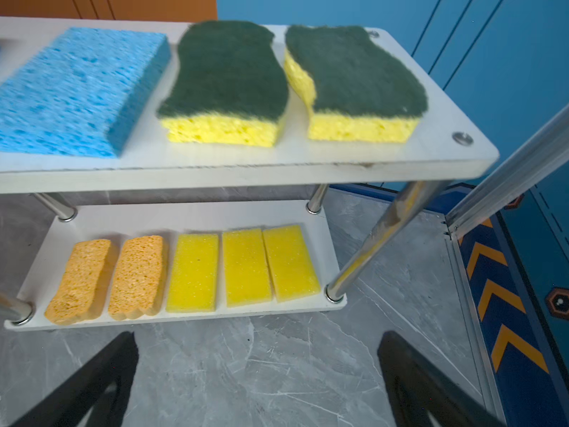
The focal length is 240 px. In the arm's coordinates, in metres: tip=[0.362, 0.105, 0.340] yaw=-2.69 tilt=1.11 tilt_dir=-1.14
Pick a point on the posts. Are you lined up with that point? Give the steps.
Posts: at (369, 244)
Spot straight below the gripper: (249, 384)
Offset right in the picture ≈ 0.120 m
Offset up in the picture ≈ 0.102 m
Picture right, in the arm's axes = (cos(yaw), sin(yaw)) = (cos(-2.69), sin(-2.69)) = (-0.900, -0.436)
Picture up, in the arm's axes = (-sin(yaw), cos(yaw)) = (0.436, -0.900)
Move = offset right × picture right + offset up × picture up = 0.120 × (-0.900, -0.436) + 0.102 × (0.436, -0.900) = (-0.064, -0.144) m
Target = tip + move = (0.362, 0.105) + (-0.064, -0.144) = (0.298, -0.039) m
Distance to move = √((-0.064)² + (-0.144)²) = 0.158 m
Lined up (within 0.02 m)? 0.158 ≥ 0.02, so no
